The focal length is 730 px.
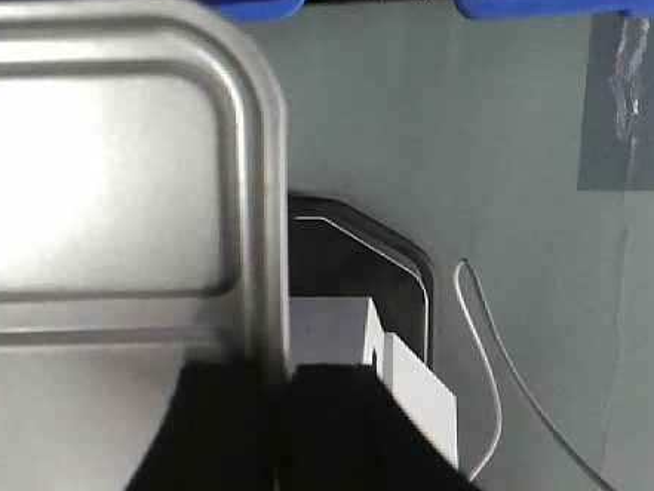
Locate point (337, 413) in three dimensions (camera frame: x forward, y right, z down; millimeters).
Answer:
(102, 1, 23)

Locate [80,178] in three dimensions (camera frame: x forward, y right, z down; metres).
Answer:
(0.107, -0.037, -0.010)

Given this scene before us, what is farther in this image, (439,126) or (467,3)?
(439,126)

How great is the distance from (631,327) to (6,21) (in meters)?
1.099

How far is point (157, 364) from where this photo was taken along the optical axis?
0.116 m

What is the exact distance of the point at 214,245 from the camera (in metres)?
0.110

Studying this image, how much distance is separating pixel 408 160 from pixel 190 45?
2.978ft

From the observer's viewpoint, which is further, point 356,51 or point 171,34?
point 356,51

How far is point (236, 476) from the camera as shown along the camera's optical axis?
8.7 centimetres

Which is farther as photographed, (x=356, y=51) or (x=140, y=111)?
(x=356, y=51)

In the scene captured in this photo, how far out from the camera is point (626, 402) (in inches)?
49.21

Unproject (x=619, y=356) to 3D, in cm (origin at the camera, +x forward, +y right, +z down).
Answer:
(114.8, 43.6, 16.6)

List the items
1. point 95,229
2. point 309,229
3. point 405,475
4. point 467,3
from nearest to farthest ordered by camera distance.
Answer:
point 405,475
point 95,229
point 467,3
point 309,229

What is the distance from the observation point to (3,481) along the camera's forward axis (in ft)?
0.404

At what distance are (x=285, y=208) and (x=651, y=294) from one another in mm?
1099

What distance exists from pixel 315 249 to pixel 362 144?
19.3 centimetres

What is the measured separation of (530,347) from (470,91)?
0.437m

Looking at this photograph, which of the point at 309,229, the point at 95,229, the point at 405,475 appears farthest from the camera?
the point at 309,229

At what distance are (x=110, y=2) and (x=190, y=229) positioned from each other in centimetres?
3.8

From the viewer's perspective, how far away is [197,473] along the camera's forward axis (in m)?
0.085

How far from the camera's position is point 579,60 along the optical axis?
1.033 m

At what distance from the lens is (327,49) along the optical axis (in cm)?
103.5

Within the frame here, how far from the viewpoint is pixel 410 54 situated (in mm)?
1012
